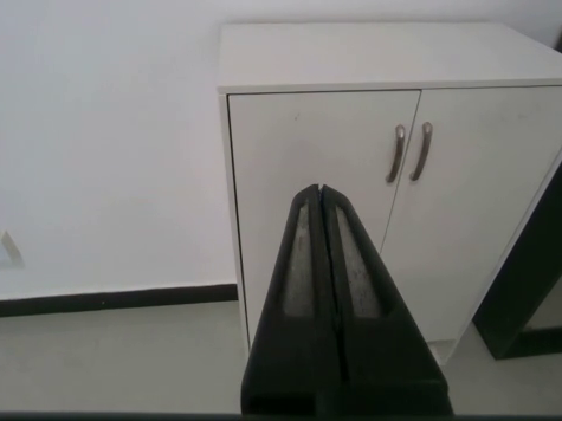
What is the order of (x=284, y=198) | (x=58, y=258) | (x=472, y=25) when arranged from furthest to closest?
(x=58, y=258)
(x=472, y=25)
(x=284, y=198)

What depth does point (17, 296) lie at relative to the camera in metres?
0.877

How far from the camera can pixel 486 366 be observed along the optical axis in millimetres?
843

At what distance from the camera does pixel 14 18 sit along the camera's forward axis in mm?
536

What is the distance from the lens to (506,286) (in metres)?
0.786

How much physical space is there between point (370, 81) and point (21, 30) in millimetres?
491

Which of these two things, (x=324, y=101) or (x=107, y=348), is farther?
(x=107, y=348)

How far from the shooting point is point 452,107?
41.7 centimetres

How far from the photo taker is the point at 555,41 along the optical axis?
0.626 meters

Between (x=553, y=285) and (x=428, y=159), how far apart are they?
422mm

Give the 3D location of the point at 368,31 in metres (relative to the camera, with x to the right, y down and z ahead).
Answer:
(0.119, -0.244, 0.528)

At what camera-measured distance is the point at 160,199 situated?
0.744m

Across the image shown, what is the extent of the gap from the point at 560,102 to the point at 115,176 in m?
0.675

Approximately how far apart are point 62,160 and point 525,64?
70.5 cm

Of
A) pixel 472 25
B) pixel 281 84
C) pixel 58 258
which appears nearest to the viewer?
pixel 281 84

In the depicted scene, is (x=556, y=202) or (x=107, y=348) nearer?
(x=556, y=202)

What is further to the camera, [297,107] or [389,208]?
[389,208]

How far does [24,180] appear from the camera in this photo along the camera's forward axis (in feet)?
2.273

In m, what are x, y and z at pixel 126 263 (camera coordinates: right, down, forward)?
(-0.336, 0.114, 0.844)

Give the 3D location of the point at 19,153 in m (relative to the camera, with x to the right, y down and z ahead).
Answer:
(-0.440, -0.097, 0.659)

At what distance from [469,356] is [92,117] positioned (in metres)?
0.898

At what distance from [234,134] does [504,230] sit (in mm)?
421

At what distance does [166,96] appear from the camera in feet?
2.036
